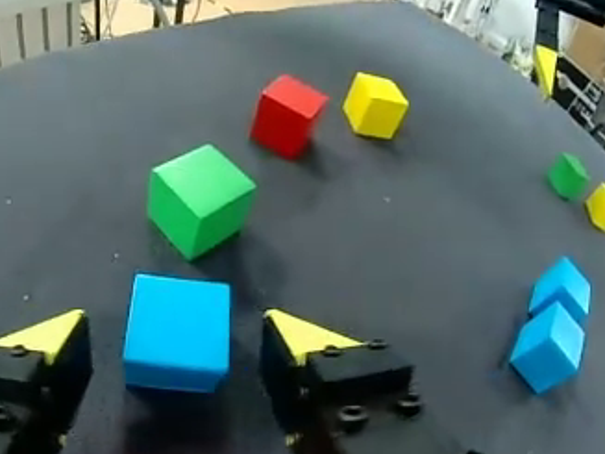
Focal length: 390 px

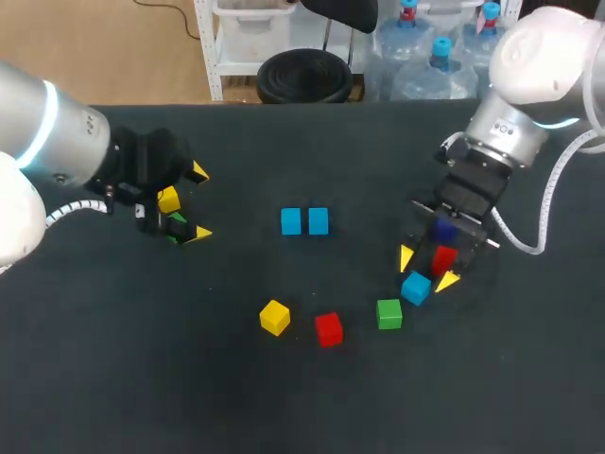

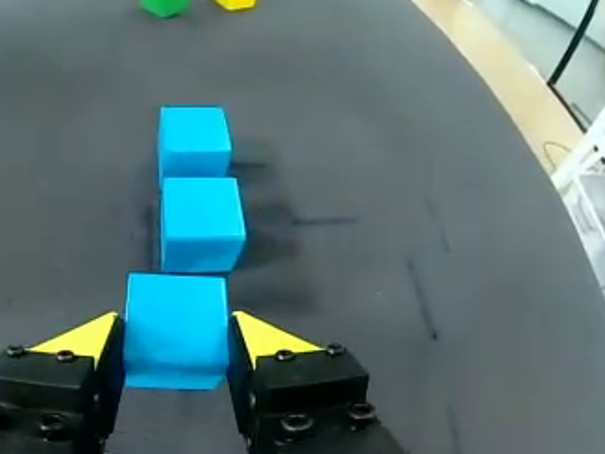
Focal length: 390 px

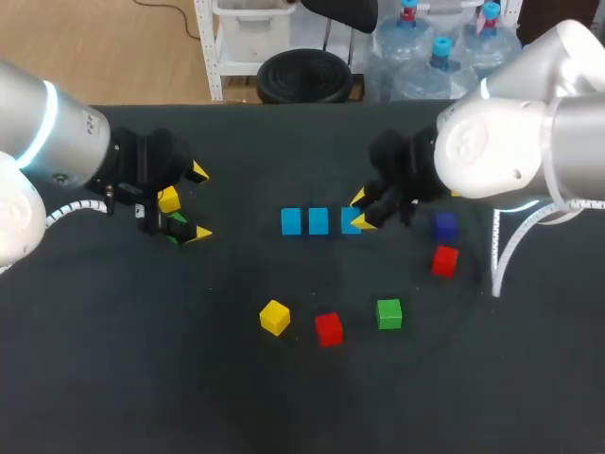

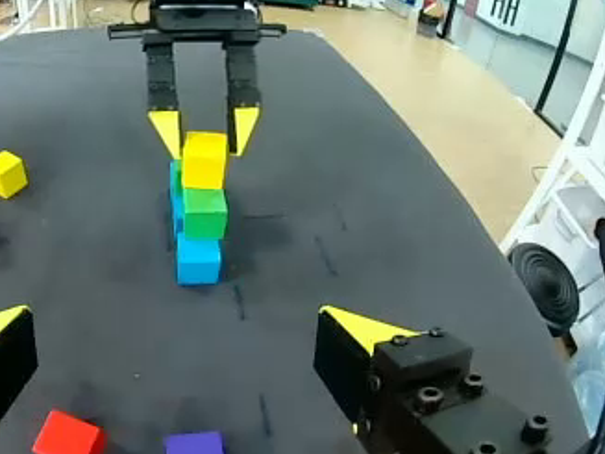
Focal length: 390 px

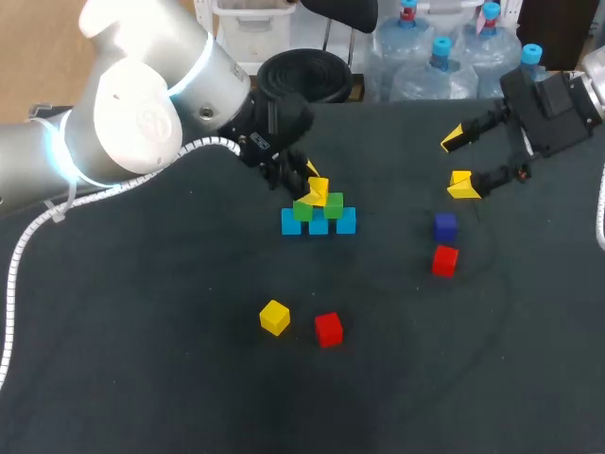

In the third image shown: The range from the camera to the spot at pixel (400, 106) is twenty-eight centimetres.
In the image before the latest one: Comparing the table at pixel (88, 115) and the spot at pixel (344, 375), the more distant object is the table at pixel (88, 115).
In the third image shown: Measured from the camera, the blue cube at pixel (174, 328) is ten centimetres away.
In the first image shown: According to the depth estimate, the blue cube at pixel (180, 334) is ten centimetres from the camera.
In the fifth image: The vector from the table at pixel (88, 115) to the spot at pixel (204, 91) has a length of sixteen centimetres.
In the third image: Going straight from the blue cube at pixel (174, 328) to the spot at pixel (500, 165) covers twenty-eight centimetres.
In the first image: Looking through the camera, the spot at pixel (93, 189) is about sixteen centimetres away.
